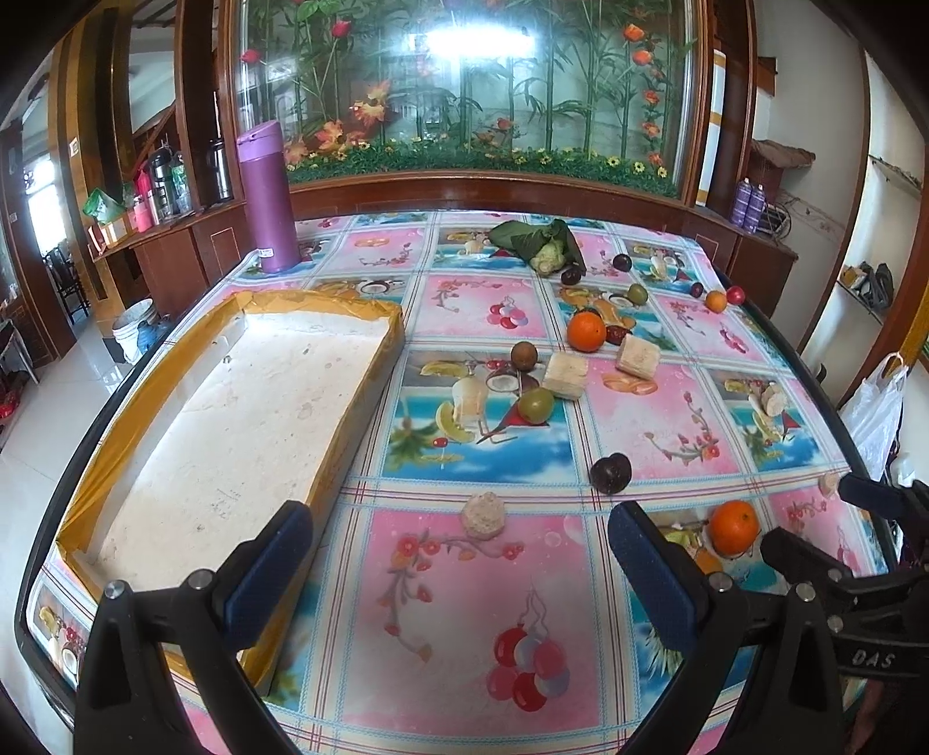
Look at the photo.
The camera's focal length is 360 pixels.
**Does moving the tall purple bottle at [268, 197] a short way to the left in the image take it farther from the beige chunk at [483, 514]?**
yes

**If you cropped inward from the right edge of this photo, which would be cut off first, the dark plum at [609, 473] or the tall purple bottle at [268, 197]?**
the dark plum

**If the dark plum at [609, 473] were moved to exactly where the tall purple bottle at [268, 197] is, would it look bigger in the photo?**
no

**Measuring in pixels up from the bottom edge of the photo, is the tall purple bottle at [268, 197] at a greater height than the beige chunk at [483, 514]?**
yes

